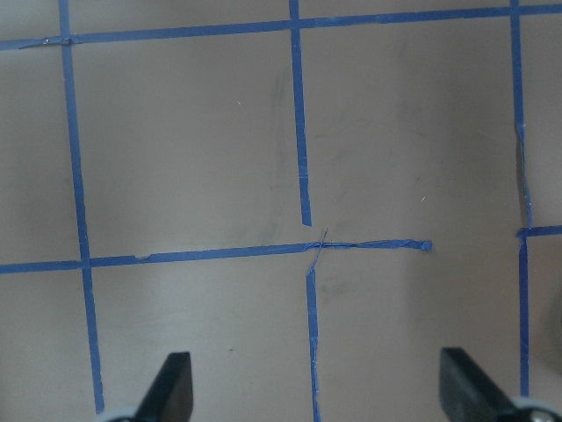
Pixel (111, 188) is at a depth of 438 millimeters.
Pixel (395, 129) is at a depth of 438 millimeters.
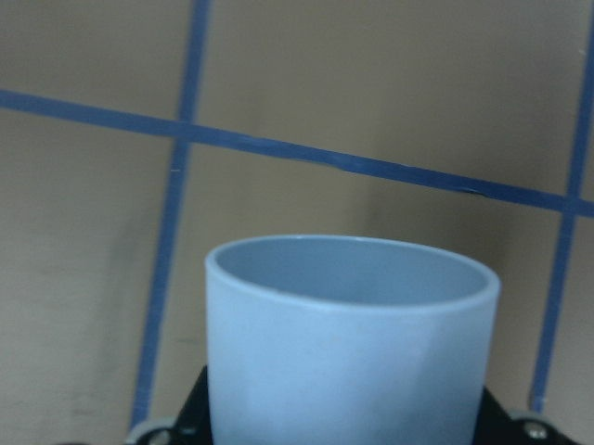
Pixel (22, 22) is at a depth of 232 millimeters.
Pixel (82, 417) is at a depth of 245 millimeters.
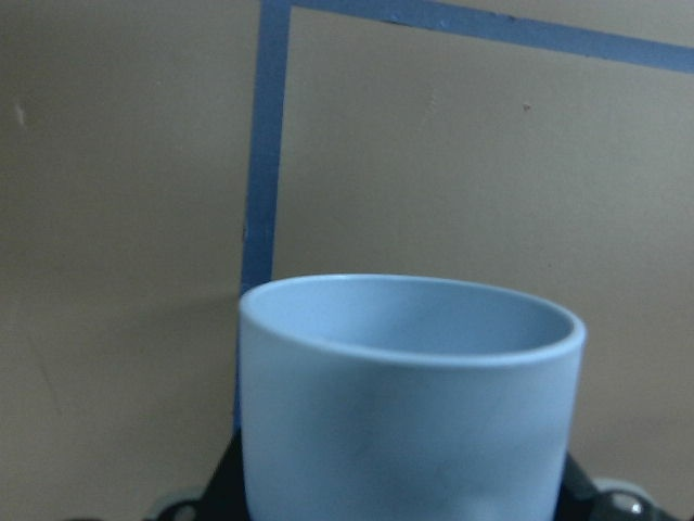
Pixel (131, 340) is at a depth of 161 millimeters.
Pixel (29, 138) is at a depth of 153 millimeters.
